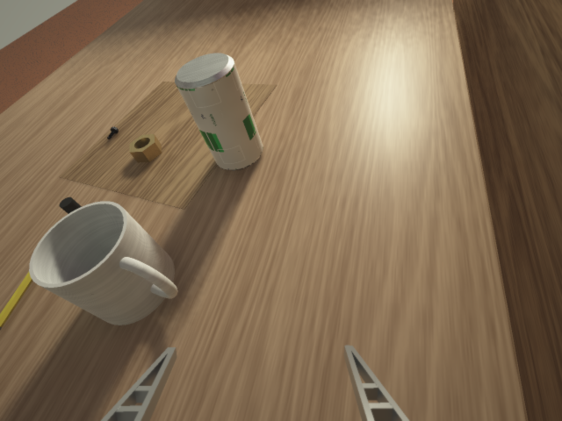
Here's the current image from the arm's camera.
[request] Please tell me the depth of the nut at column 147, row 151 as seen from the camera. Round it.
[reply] 44 cm
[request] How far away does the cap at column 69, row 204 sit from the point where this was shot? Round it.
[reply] 39 cm
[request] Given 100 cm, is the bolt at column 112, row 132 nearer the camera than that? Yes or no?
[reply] Yes
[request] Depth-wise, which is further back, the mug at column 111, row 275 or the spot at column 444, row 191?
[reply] The spot at column 444, row 191
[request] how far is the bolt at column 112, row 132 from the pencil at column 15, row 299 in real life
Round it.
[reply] 29 cm
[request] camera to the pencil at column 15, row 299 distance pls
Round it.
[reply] 34 cm
